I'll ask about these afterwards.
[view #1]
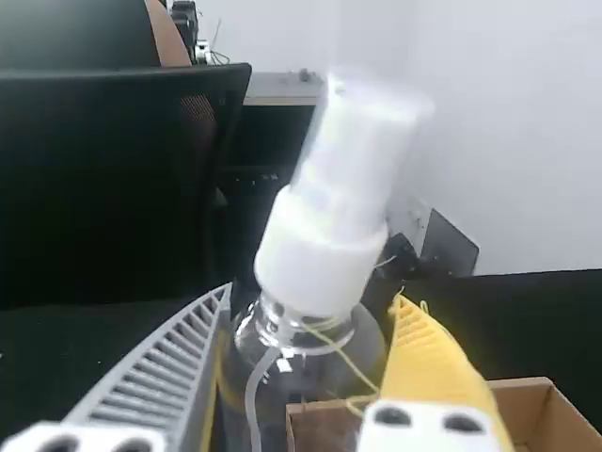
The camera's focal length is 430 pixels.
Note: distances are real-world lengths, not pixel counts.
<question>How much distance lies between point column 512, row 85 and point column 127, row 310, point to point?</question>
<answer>83.6 cm.</answer>
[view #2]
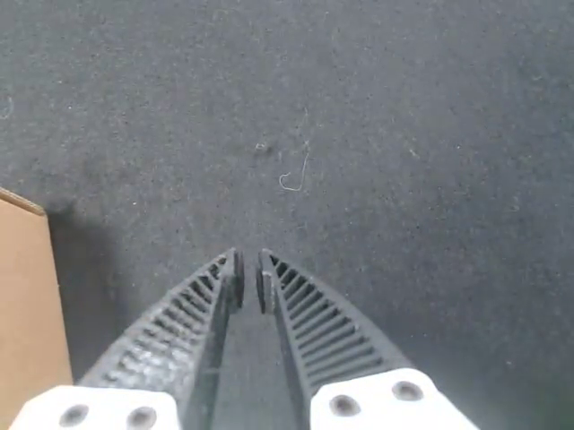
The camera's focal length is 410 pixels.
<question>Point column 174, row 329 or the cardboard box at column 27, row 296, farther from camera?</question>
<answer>The cardboard box at column 27, row 296.</answer>
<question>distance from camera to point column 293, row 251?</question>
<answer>17.5 cm.</answer>
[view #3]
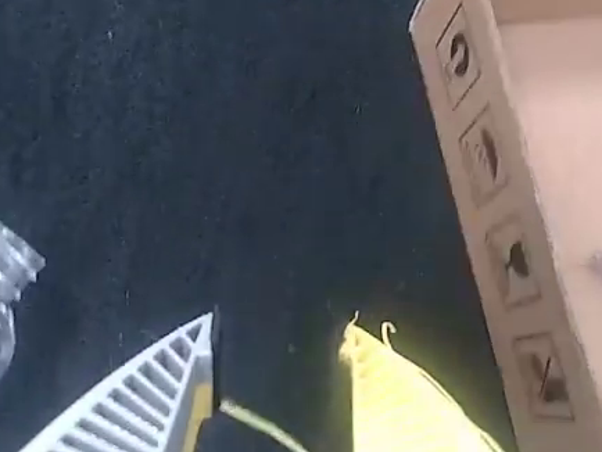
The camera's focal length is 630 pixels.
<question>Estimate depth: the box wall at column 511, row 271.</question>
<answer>17.9 cm.</answer>
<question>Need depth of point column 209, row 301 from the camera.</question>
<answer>19.4 cm.</answer>
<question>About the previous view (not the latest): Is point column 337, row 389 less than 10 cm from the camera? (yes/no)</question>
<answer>Yes.</answer>
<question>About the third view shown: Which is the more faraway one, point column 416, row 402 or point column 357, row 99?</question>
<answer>Point column 357, row 99.</answer>
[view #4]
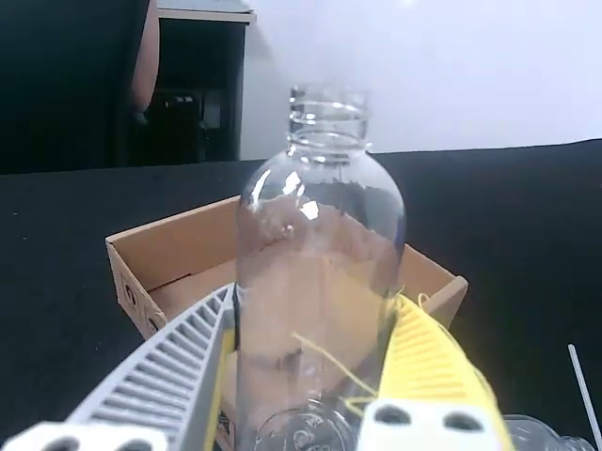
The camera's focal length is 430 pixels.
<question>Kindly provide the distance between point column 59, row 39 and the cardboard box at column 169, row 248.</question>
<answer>42.6 cm.</answer>
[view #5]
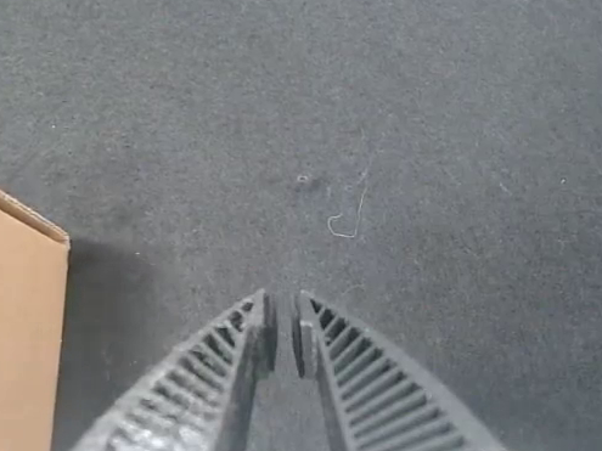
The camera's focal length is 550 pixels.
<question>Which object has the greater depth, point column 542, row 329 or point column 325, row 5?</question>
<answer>Point column 325, row 5.</answer>
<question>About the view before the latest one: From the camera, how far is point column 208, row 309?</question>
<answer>11.3 cm.</answer>
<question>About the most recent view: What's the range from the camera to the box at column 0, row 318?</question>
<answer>15.7 cm.</answer>
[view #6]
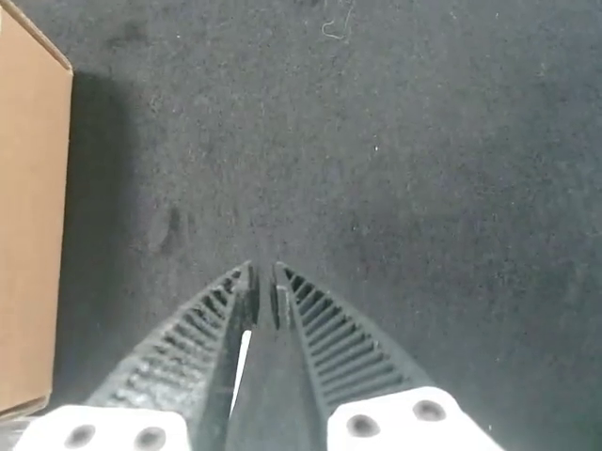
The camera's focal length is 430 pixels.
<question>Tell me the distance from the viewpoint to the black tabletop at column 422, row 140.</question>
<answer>18.7 cm.</answer>
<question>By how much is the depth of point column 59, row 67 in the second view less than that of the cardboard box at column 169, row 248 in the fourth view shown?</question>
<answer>7.0 cm.</answer>
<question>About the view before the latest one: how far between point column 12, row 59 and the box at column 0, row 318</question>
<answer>12.9 cm.</answer>
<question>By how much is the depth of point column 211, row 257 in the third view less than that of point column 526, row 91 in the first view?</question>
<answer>63.2 cm.</answer>
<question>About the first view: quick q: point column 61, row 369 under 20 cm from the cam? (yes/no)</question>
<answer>No.</answer>
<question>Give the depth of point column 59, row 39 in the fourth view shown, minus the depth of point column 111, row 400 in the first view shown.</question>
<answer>47.2 cm.</answer>
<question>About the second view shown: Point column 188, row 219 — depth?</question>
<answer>18.5 cm.</answer>
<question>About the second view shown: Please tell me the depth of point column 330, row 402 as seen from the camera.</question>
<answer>7.6 cm.</answer>
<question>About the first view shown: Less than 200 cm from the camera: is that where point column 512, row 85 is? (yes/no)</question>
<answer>Yes.</answer>
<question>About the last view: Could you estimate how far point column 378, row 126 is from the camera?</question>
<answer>19.0 cm.</answer>
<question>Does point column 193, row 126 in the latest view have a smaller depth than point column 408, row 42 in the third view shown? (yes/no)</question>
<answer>Yes.</answer>
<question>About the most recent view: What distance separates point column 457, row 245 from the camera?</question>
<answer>17.8 cm.</answer>
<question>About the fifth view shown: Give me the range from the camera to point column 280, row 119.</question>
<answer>20.6 cm.</answer>
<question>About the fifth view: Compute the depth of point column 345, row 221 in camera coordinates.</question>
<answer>18.9 cm.</answer>
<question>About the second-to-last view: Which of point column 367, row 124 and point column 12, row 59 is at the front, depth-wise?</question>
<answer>Point column 367, row 124.</answer>
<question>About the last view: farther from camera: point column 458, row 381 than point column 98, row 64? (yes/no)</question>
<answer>No.</answer>
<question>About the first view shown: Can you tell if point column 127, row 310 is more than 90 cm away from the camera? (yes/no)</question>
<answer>No.</answer>
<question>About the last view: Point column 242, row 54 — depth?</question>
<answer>20.0 cm.</answer>
